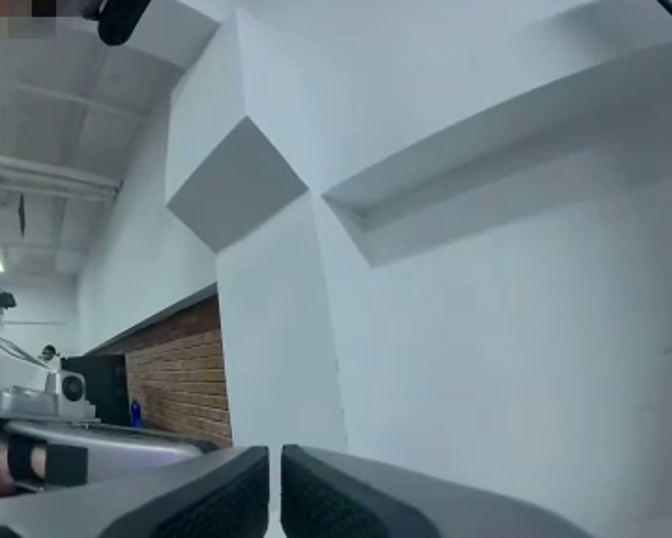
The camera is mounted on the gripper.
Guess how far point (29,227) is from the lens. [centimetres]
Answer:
about 221.4 cm
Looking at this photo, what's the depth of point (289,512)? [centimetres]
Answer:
about 8.3 cm
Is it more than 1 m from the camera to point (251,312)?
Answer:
no
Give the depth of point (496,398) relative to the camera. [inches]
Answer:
about 19.9 in
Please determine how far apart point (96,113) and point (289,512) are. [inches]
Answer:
about 103.7 in
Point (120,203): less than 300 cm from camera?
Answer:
yes
